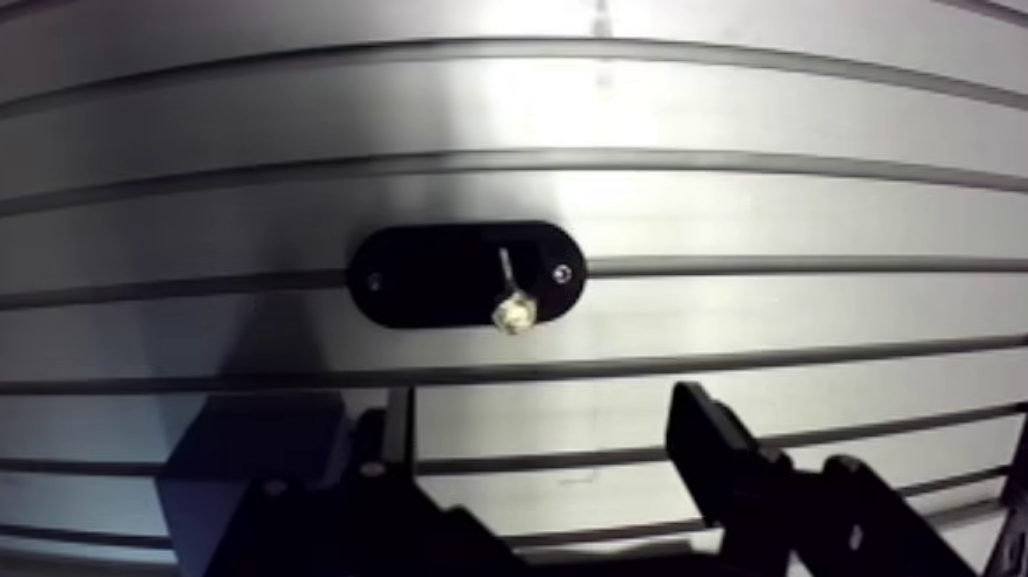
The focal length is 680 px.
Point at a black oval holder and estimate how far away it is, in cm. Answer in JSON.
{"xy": [425, 277], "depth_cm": 29.2}
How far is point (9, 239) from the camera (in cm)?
29.6
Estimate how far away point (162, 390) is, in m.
0.327
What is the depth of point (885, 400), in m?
0.321
